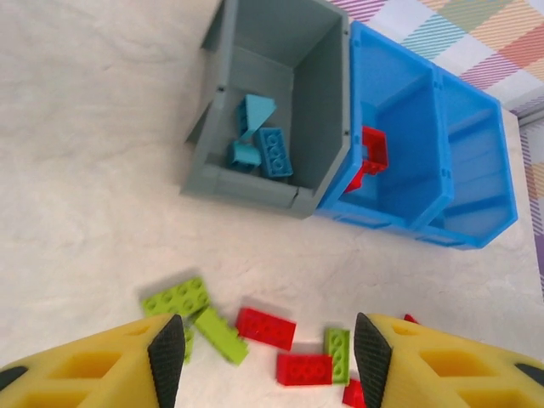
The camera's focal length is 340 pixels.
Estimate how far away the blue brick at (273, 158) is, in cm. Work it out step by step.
Actual size ~ 6.3 cm
Edge pixels: (267, 129), (278, 177)
Size in the image = sqrt((278 - 267)**2 + (177 - 129)**2) = 49 px
Distance = focal length * actual size / size in the image = 340 * 6.3 / 49 = 43.7 cm
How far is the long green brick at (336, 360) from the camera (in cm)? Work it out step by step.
Actual size ~ 6.3 cm
Edge pixels: (336, 383), (337, 329)
Size in the image = sqrt((337 - 336)**2 + (383 - 329)**2) = 54 px
Distance = focal length * actual size / size in the image = 340 * 6.3 / 54 = 39.7 cm
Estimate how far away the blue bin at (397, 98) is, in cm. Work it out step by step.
Actual size ~ 24.3 cm
Edge pixels: (380, 226), (413, 53)
Size in the image = sqrt((413 - 380)**2 + (226 - 53)**2) = 176 px
Distance = focal length * actual size / size in the image = 340 * 24.3 / 176 = 46.9 cm
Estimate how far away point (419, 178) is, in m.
0.45
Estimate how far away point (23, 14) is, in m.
0.35
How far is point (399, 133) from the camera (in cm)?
49.7
